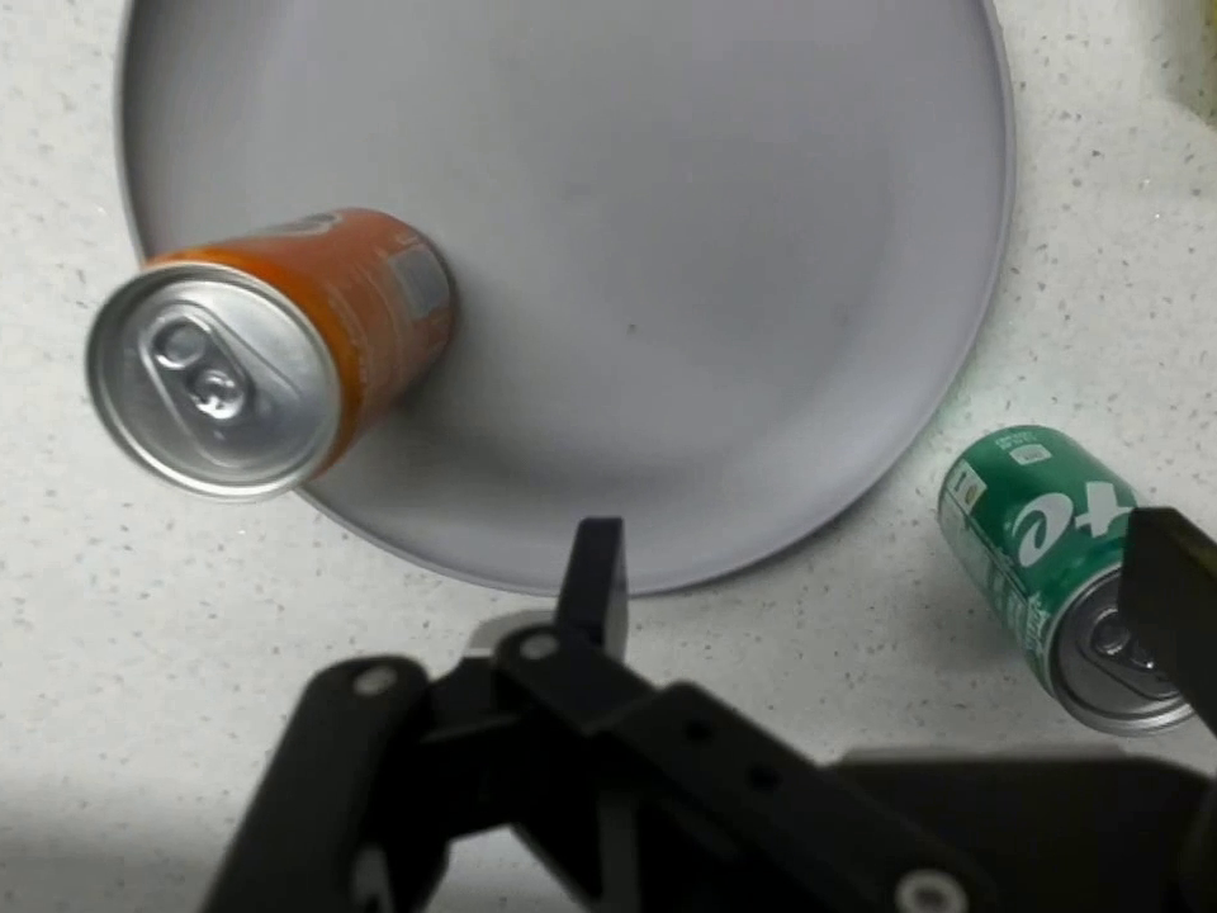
Q: If the orange can located at column 271, row 331 had to go to where the green can located at column 1038, row 505 is, what would the move be in the camera's left/right, up/down and forward/back directions? Report lengths in inches. Positive means right and down and forward. Format: JSON
A: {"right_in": 7.5, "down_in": 1.6, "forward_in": 2.8}
Q: In this gripper camera view, is the orange can located at column 271, row 331 too wide to fit between fingers that open to 5 inches? Format: JSON
A: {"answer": false}
Q: What should the robot do to move the grey plate located at column 700, row 179 to where the green can located at column 1038, row 505 is? Give the distances along the camera's left/right, up/down and forward/back. Report lengths in inches. Count right and down and forward as positive. Format: JSON
A: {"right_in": 3.9, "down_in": 4.0, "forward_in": -0.8}
